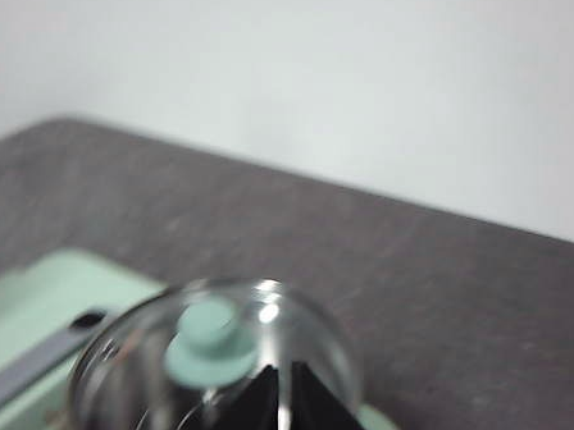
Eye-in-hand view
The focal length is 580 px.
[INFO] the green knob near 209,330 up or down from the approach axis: Down.
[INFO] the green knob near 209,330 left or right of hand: Left.
